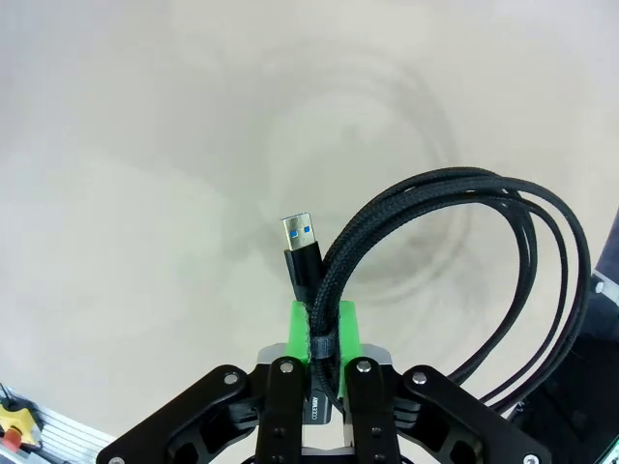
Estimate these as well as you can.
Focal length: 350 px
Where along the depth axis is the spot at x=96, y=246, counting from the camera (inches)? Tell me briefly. Depth: 8.7 inches.
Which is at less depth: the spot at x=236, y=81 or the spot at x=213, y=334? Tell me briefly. It looks like the spot at x=236, y=81 is nearer.
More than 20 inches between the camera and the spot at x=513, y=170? No
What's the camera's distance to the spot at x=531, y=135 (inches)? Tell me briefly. Somewhere near 8.4 inches.
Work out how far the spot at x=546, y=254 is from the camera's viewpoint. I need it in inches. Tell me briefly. Estimated at 9.7 inches.
